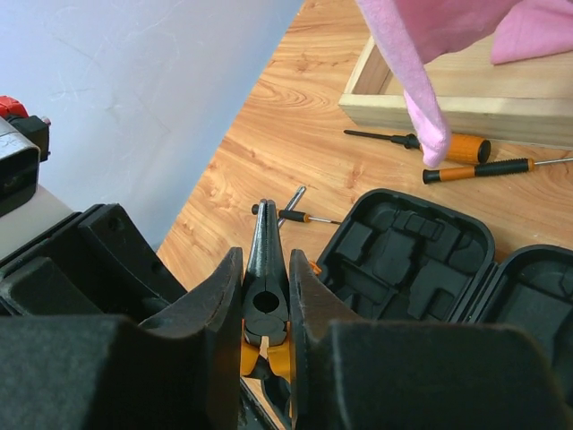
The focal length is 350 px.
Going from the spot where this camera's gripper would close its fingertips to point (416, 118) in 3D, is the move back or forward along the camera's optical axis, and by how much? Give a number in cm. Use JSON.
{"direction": "forward", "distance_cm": 2.4}

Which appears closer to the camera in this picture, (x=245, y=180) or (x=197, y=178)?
(x=245, y=180)

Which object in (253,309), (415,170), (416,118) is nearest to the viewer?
(253,309)

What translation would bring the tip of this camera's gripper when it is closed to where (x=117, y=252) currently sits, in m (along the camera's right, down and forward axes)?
(-0.077, 0.000, 0.025)

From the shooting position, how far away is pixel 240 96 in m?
0.706

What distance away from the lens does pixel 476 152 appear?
12.57 inches

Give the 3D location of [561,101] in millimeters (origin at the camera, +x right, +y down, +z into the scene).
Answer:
(211, -84, 261)

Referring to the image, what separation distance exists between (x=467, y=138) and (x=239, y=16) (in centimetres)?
50.7

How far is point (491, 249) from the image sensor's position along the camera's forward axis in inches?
10.81

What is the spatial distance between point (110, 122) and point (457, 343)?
660 millimetres

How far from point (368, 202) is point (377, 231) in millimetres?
33

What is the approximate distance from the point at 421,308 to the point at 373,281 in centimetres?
6.0

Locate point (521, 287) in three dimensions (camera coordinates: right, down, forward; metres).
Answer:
(0.183, 0.057, 0.265)

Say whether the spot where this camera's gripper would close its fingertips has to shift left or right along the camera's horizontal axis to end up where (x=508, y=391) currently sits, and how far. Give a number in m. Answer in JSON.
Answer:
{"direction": "right", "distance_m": 0.026}

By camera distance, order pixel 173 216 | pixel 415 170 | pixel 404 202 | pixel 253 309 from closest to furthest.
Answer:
pixel 253 309
pixel 404 202
pixel 415 170
pixel 173 216

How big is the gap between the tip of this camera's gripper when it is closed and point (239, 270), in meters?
0.033

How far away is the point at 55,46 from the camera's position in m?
0.511

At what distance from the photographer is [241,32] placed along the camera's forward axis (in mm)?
661

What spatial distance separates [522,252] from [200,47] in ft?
1.953

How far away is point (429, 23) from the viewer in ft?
0.711

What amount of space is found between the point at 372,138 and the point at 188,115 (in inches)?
15.00

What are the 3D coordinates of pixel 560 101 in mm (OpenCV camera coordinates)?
(210, -85, 262)

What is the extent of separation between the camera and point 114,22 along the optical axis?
0.541 metres

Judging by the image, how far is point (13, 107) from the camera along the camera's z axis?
147mm

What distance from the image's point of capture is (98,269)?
177 mm

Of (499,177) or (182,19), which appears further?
(182,19)
